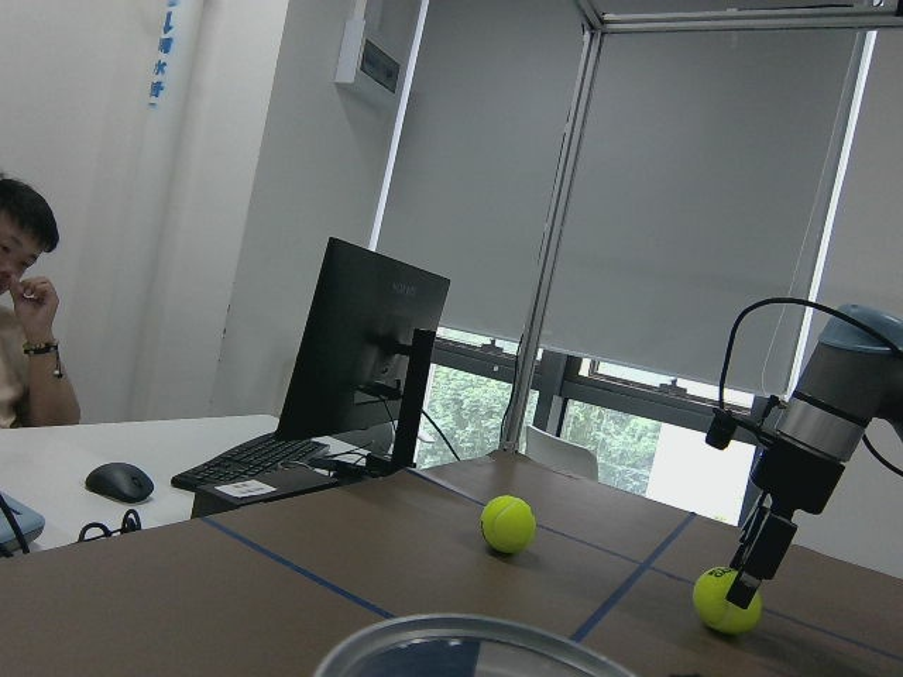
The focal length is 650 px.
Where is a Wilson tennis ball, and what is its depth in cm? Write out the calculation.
Position in the image: (505, 518)
Endpoints: (507, 495), (507, 553)
Apparent size = 553 - 495 = 58 px
Real size ≈ 6.8 cm
Distance = focal length × real size / apparent size = 650 × 6.8 / 58 = 76.2 cm
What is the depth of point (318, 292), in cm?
95.5
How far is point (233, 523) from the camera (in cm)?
71.5
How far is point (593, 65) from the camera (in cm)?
131.6
